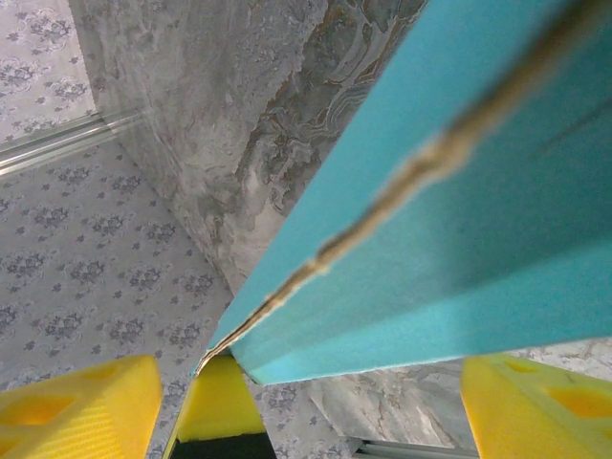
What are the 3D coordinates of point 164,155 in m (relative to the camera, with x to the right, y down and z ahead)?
(-0.200, -0.105, 0.523)

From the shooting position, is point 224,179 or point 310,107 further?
point 224,179

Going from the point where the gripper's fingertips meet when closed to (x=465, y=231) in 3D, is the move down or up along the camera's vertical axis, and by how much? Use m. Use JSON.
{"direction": "up", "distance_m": 0.035}

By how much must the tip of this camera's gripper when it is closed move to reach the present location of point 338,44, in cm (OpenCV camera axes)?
(1.6, -14.0, 11.6)

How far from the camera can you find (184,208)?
585 mm

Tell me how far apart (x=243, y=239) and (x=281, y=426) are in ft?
1.041

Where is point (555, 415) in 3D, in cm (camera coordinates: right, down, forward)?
(4.1, 3.1, 6.1)

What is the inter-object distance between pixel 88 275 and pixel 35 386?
598 millimetres

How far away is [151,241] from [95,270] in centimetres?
9.7

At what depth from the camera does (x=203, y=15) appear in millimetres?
290

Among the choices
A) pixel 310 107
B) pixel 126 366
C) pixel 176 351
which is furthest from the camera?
pixel 176 351

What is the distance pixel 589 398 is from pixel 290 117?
24.3 cm

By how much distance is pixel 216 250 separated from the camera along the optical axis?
0.563 metres

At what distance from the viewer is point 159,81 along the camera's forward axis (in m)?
0.414

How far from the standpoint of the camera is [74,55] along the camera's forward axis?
0.571 metres

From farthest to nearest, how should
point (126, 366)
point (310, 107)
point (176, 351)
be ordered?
point (176, 351)
point (310, 107)
point (126, 366)

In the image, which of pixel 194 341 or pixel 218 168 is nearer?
pixel 218 168

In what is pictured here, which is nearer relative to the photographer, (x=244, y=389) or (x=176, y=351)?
(x=244, y=389)

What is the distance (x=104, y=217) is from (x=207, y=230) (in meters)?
0.227

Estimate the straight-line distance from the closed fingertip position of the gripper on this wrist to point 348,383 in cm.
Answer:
38.2

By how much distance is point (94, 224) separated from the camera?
0.631 meters

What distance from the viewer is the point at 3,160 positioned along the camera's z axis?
61.3 centimetres

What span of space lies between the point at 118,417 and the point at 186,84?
1.167 ft

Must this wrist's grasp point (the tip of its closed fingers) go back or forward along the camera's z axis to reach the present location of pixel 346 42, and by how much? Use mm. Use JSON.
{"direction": "forward", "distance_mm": 111}

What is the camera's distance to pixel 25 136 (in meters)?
0.627

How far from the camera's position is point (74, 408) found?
0.066m

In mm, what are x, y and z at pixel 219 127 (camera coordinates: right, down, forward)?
(-86, -100, 363)
